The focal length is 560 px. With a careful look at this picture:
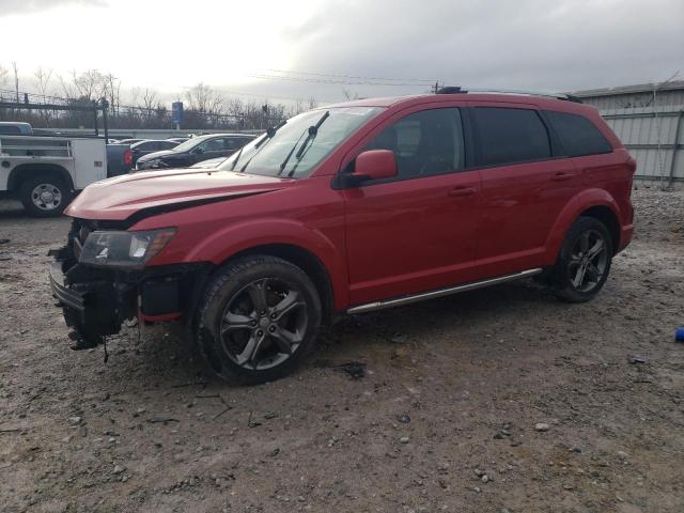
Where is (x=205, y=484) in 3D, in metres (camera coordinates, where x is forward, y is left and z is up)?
(2.62, 0.64, -1.07)

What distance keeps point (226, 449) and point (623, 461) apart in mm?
2009

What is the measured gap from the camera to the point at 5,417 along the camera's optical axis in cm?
318

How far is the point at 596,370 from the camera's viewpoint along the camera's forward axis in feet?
12.5

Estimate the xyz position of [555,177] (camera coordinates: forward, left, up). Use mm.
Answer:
(4688, -1792, 660)

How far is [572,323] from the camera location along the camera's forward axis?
4727 millimetres

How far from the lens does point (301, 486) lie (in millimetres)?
2604

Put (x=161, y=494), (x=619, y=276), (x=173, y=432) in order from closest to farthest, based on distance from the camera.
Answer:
(x=161, y=494) < (x=173, y=432) < (x=619, y=276)

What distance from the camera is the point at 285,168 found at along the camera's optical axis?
397cm

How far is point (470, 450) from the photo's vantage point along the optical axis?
2881 millimetres

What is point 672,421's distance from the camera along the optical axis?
3.17 meters

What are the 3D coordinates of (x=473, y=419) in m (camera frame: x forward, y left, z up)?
(3.17, -0.75, -0.93)

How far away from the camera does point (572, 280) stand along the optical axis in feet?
16.8

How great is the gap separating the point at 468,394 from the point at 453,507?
1.05m

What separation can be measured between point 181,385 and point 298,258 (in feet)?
3.64

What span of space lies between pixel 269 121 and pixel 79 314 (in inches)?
1785

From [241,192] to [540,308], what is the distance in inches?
121

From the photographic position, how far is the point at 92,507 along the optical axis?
2457 mm

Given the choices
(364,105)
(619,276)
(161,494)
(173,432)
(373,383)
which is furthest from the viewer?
(619,276)

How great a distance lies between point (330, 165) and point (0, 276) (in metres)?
4.45

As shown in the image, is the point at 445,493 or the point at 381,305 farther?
the point at 381,305

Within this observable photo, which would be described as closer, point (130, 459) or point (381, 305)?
point (130, 459)

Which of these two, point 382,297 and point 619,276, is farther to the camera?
point 619,276
